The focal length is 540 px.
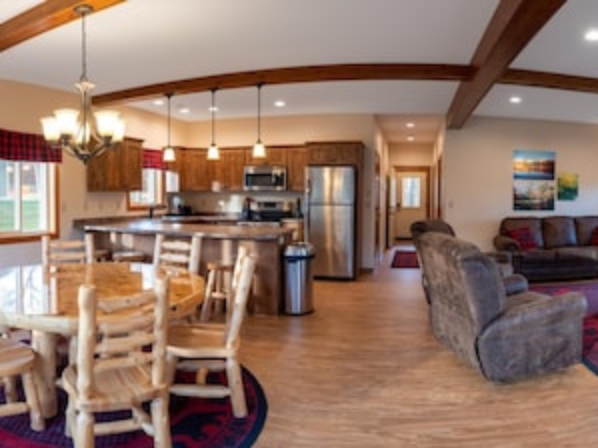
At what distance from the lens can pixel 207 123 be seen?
8.77m

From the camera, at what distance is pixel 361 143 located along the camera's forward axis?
7547 millimetres

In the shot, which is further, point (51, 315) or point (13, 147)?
point (13, 147)

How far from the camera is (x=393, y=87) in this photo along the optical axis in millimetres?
5926

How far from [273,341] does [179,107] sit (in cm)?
432

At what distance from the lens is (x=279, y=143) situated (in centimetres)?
822

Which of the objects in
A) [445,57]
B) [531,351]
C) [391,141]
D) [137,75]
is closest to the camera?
[531,351]

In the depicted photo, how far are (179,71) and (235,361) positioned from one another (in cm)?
352

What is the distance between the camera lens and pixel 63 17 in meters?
3.89

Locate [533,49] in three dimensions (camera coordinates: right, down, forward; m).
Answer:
(1.98, -1.49, 4.31)

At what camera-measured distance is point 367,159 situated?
7.68 m

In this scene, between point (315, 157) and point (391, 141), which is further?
point (391, 141)

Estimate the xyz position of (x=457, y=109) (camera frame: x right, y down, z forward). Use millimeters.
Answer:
(1873, -1360, 6166)

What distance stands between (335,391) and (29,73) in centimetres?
461

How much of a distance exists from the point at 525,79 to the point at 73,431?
4.52 m

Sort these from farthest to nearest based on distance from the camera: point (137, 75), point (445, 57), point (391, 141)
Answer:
point (391, 141), point (137, 75), point (445, 57)

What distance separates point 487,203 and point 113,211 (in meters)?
5.14

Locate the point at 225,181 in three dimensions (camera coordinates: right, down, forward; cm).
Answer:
(-101, -64, 853)

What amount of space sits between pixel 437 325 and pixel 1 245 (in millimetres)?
4568

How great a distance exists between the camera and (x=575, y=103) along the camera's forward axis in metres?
6.44

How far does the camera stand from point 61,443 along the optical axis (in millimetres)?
2861

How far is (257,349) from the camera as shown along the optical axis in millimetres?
4240

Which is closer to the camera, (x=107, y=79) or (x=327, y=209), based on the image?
(x=107, y=79)
